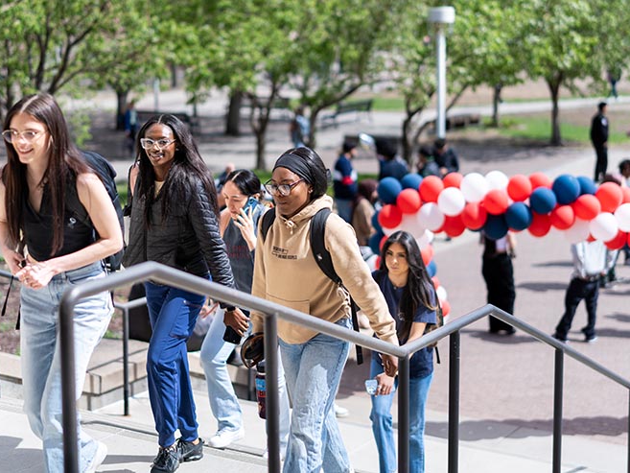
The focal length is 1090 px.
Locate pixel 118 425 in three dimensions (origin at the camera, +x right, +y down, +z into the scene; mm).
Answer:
(-1051, 1011, 5819)

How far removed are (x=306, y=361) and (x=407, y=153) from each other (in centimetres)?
1771

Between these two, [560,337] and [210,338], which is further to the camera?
[560,337]

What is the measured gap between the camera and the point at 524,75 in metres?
46.0

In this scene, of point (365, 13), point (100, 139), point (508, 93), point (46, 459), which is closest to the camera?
point (46, 459)

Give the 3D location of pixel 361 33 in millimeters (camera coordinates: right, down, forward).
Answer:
(872, -3856, 20793)

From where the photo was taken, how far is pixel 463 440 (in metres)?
8.37

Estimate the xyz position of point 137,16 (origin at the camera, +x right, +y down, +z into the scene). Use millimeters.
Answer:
(-2599, -3218, 15951)

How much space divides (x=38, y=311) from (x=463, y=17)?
16616 mm

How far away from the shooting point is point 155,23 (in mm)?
16862

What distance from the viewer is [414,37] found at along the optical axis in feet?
68.6

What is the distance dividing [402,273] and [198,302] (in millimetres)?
1508

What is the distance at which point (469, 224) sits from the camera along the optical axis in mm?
9906

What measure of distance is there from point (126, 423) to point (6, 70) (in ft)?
37.2

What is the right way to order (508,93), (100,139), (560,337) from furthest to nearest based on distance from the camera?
(508,93), (100,139), (560,337)

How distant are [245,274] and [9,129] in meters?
2.41

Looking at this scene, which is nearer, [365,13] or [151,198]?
[151,198]

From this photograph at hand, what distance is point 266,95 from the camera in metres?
41.3

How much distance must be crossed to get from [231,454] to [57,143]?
1.91m

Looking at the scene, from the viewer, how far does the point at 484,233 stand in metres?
10.2

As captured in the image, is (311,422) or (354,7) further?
(354,7)

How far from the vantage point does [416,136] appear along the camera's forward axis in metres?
22.3

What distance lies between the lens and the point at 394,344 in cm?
455
